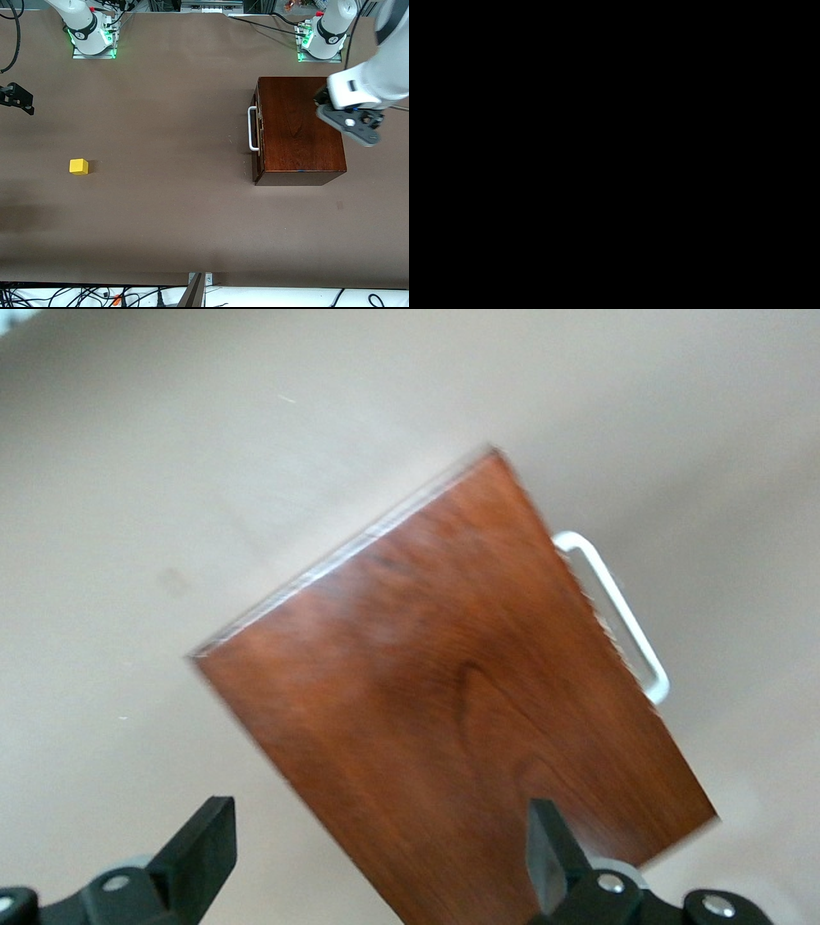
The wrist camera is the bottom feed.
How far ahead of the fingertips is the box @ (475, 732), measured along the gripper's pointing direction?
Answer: 19.7 centimeters or so.
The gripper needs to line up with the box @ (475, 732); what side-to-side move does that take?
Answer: It's 5.4 centimeters right.
